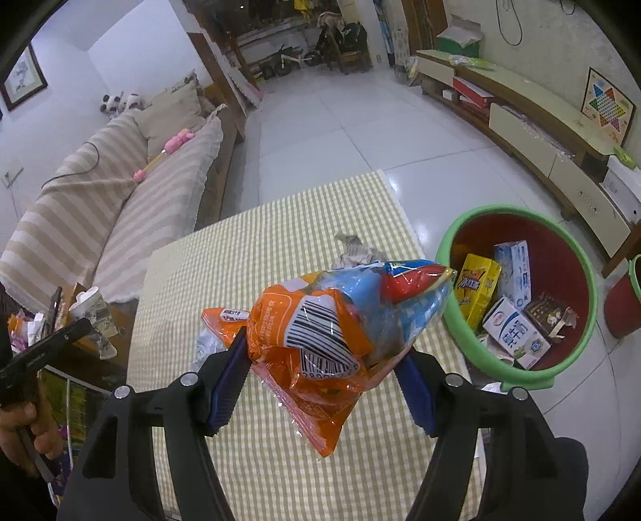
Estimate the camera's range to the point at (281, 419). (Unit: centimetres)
22.8
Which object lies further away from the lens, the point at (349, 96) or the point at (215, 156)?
point at (349, 96)
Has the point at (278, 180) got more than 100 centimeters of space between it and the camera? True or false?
true
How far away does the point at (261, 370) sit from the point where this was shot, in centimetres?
10.4
